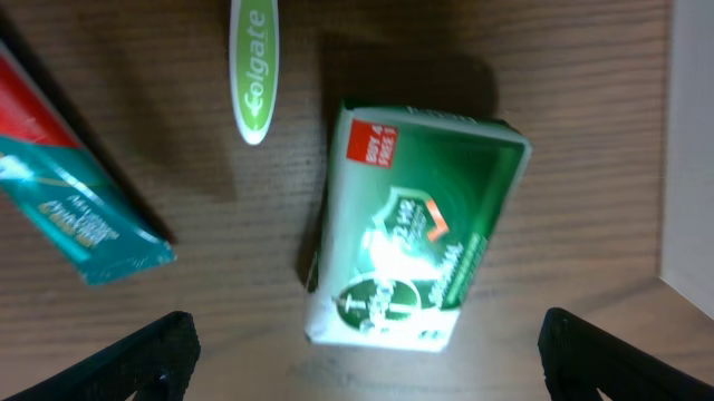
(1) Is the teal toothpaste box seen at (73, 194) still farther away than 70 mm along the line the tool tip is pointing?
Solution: no
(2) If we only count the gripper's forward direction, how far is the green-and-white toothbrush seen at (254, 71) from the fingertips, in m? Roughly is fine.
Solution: 0.03 m along the approach axis.
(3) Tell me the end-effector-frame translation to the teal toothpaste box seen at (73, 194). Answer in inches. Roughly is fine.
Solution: The gripper should go 3 in left, 1 in up and 1 in forward.
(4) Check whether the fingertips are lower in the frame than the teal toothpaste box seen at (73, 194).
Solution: Yes.
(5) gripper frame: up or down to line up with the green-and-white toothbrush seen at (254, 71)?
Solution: Move up.
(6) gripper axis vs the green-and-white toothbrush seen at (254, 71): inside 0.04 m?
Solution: no
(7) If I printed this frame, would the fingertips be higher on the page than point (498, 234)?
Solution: No.
